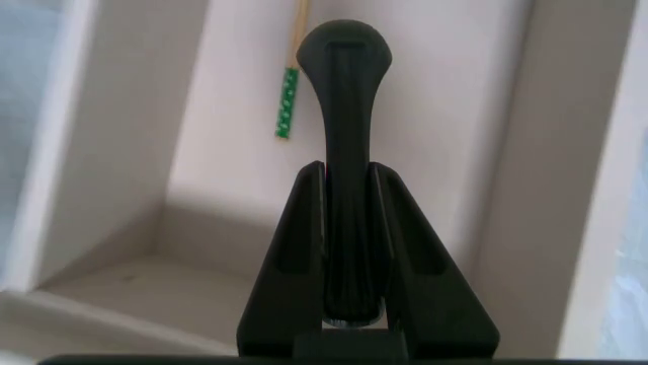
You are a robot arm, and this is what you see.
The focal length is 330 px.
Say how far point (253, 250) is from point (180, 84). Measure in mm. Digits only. 192
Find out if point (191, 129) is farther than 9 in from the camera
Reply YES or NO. YES.
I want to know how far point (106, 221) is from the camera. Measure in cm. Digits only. 27.9
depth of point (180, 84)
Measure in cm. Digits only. 34.2
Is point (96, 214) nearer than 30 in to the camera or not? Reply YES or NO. YES.
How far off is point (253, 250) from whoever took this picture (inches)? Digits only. 14.4
